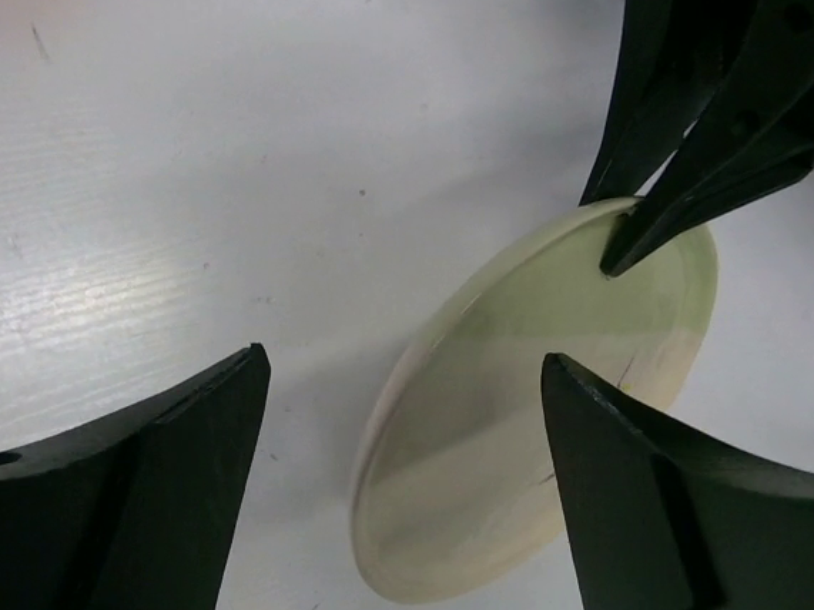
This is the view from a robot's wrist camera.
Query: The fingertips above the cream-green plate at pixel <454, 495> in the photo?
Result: Yes.
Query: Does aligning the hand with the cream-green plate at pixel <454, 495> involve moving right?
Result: Yes.
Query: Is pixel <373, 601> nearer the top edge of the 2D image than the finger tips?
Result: No.
